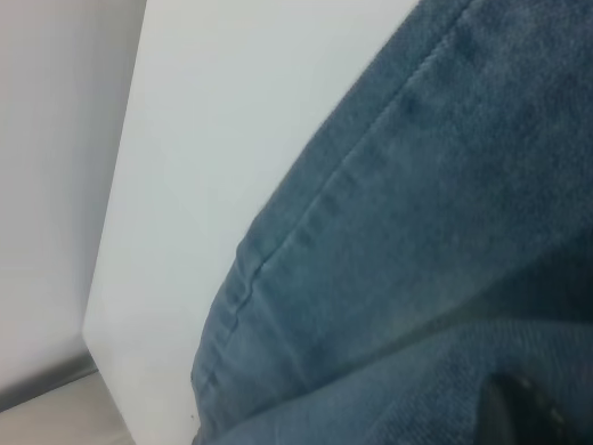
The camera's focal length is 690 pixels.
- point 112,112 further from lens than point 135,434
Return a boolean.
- false
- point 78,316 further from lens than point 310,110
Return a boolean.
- true
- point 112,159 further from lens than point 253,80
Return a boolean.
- true
